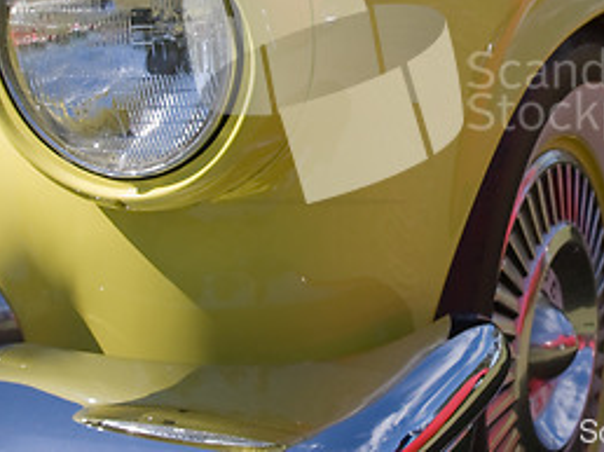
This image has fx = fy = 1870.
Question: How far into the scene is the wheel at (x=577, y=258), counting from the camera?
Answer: Around 2.54 meters

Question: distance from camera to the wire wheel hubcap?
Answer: Around 2.46 meters

